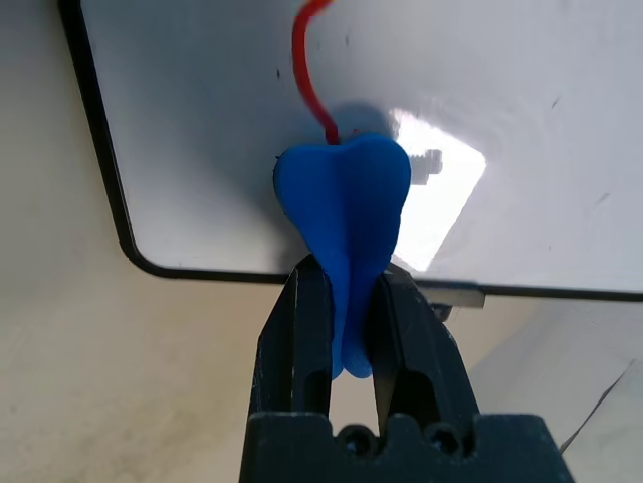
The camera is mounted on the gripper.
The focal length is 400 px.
Say the depth of point (390,90).

110 millimetres.

How far is point (381,368) from me, looking through this camera?

95 millimetres.

Please give distance of the eraser @ (345,215) from point (381,368).

40 millimetres.

Report the depth value at point (464,38).

103 millimetres.

Not the pixel distance, the real one: how far is point (187,175) from point (464,38)?

87 millimetres.

